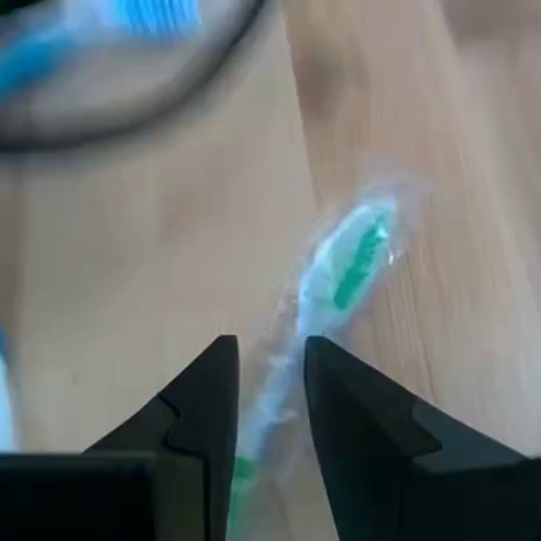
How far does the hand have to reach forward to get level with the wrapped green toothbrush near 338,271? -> 1.7 cm.
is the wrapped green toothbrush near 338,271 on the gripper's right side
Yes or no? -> Yes
